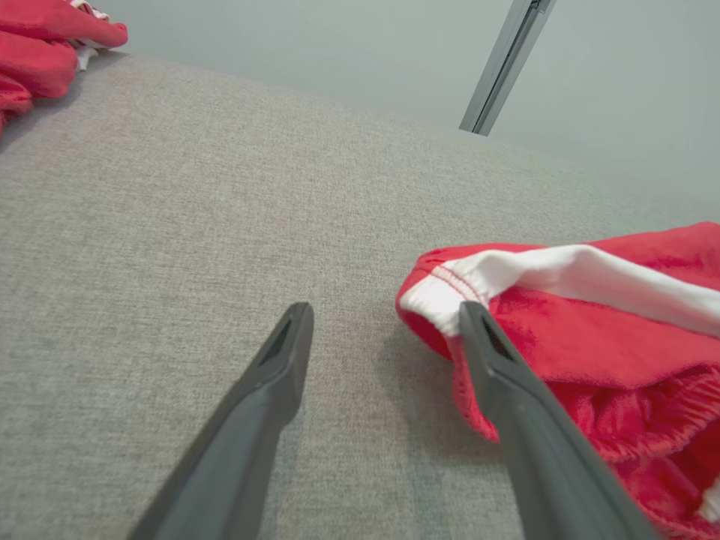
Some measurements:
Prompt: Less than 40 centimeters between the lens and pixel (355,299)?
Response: Yes

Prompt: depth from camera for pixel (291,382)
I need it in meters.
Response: 0.082 meters

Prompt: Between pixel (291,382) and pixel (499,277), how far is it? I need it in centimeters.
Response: 7.3 centimeters

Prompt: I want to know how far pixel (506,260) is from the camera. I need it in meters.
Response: 0.115 meters

